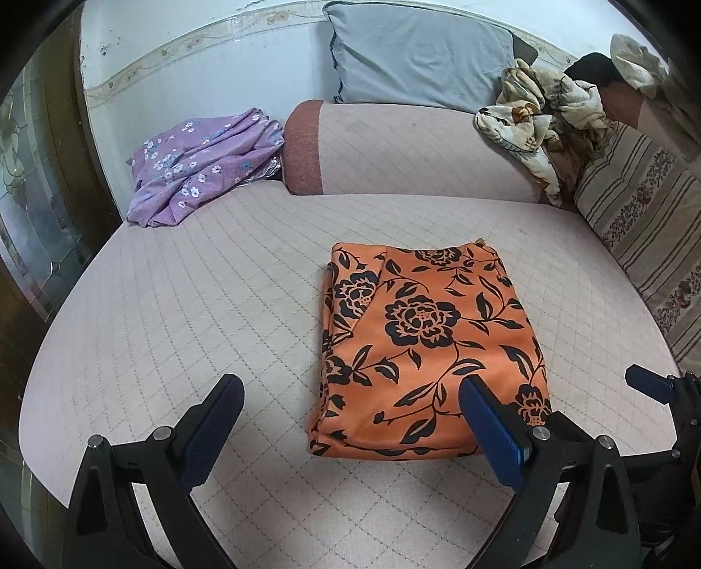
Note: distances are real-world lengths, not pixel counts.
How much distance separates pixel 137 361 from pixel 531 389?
0.476 m

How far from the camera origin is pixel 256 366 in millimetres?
267

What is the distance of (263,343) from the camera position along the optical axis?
28.8 cm

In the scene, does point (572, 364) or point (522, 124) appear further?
point (522, 124)

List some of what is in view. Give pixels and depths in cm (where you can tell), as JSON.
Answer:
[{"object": "grey pillow", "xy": [416, 57]}, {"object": "white wall", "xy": [197, 61]}, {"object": "matching bolster", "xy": [416, 149], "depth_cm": 55.3}, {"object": "wood-framed patterned-glass door", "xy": [26, 184]}, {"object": "striped cushion", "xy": [649, 228]}, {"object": "pale pink quilted bed", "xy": [175, 307], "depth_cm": 34.4}]

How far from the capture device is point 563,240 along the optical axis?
468 mm

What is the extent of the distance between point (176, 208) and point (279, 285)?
39.5 cm

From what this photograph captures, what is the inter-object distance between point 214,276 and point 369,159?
0.427 metres

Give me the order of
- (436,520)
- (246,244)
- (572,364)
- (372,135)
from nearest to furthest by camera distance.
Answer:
(436,520), (572,364), (246,244), (372,135)

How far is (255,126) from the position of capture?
562mm

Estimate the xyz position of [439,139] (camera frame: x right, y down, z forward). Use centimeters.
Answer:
(21.7, -38.9, 54.5)

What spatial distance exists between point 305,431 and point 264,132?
66.4 cm

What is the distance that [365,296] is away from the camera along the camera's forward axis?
29.7cm

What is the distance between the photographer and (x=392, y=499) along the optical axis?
17.7 centimetres

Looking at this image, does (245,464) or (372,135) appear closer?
(245,464)

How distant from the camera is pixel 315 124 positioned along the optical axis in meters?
0.543

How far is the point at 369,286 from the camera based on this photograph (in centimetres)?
30.8

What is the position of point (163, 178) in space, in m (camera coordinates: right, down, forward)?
(-0.451, -0.293, 0.486)
